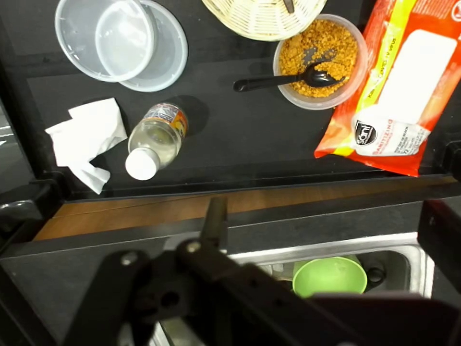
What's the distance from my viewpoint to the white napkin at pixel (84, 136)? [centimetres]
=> 51.4 cm
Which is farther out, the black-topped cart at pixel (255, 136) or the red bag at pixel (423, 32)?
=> The black-topped cart
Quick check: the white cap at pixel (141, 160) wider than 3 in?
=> Nope
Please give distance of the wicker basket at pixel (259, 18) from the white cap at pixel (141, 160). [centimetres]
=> 21.6 cm
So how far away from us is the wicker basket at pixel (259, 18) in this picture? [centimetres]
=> 41.9 cm
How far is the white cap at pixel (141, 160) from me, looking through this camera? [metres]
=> 0.386 m
